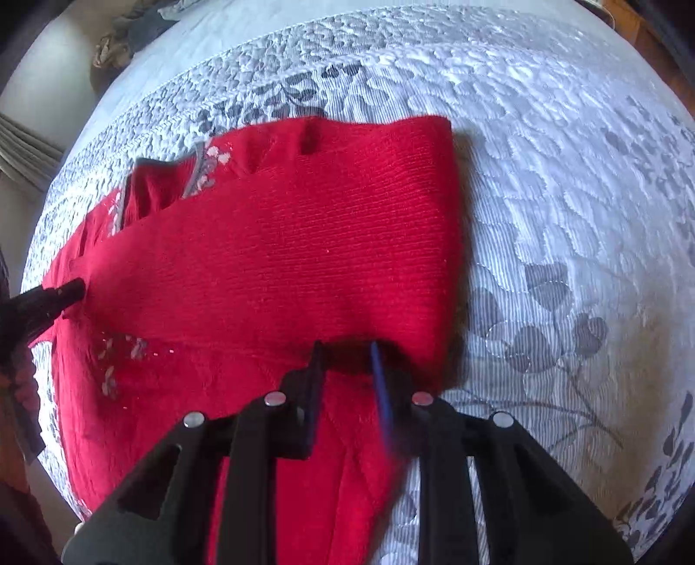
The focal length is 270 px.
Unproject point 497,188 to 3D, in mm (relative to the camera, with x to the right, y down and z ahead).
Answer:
(82, -53, 122)

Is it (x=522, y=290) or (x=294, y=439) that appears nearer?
(x=294, y=439)

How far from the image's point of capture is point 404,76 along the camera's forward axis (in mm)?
163

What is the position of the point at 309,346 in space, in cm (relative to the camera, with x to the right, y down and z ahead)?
(-1.8, 2.9, 12.6)

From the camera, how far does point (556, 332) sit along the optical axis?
0.095 m

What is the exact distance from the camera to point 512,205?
117mm

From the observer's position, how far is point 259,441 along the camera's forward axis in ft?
0.195

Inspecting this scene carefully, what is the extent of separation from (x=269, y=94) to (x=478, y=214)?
21.9 centimetres

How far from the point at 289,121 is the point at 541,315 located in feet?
0.664

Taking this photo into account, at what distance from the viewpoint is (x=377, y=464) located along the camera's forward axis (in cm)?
10.2

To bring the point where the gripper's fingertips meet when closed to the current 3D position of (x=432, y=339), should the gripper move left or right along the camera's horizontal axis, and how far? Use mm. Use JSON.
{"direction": "right", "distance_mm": 34}

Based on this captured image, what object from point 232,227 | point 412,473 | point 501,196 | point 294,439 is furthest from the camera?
point 232,227

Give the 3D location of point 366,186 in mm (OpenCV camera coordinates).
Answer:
(10, -51, 130)

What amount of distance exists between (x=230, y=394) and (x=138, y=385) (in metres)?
0.094

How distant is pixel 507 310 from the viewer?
10.7 centimetres

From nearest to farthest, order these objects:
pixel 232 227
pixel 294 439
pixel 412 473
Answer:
pixel 294 439 → pixel 412 473 → pixel 232 227

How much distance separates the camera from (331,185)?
138 millimetres

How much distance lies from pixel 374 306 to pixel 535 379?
0.275 ft

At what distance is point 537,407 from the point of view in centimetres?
8.9

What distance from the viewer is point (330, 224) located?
0.131 meters

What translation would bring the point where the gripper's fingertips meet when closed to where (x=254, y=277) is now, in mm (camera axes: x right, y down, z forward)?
(-51, -41, 7)

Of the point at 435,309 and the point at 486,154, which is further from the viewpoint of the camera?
the point at 486,154

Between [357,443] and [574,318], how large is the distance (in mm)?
119

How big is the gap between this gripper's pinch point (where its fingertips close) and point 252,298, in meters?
0.059

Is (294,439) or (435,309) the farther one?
(435,309)

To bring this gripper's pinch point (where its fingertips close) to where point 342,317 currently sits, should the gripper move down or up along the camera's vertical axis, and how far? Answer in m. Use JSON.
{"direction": "up", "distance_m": 0.022}
